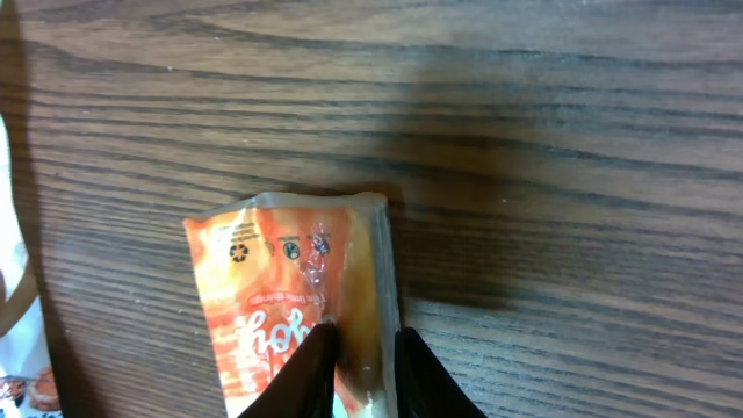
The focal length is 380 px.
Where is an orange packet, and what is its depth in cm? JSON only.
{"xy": [293, 250], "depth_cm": 10.1}
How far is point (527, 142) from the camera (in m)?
0.095
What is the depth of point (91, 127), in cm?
13.0
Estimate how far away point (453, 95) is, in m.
0.098
